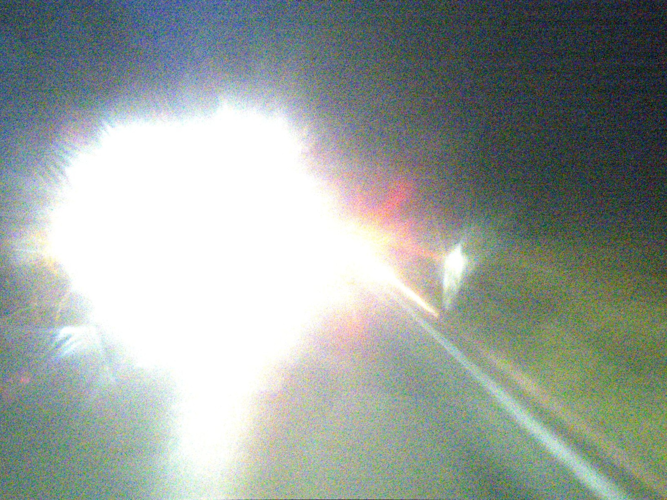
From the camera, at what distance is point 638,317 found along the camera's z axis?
713 inches

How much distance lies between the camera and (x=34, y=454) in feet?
31.0

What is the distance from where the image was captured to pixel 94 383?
13.1 meters

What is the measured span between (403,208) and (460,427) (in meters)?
17.2

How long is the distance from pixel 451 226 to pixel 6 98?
83.2ft

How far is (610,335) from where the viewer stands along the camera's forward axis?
17465 mm

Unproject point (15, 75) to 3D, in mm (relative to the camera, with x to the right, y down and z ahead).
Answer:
(-10515, -5729, 47163)

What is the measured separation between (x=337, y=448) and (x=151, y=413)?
2283 mm

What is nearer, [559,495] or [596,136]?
[559,495]

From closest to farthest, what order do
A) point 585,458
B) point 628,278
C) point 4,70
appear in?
point 585,458 → point 628,278 → point 4,70

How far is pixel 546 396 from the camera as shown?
1240 cm

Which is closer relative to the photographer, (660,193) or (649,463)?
(649,463)

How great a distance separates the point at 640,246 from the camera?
29608 mm

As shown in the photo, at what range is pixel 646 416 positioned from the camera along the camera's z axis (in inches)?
390

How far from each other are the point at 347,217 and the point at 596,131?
583 inches

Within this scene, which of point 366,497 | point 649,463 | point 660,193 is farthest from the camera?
point 660,193

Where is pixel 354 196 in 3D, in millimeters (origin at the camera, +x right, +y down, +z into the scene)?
(427, -1054, 28494)

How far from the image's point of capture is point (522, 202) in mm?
52162

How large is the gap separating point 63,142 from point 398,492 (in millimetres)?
45973

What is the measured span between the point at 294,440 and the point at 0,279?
16402mm

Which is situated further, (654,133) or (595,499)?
(654,133)

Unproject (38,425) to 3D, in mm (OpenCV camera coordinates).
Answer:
(-2226, 1318, 10804)

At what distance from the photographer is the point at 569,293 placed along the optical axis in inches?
949
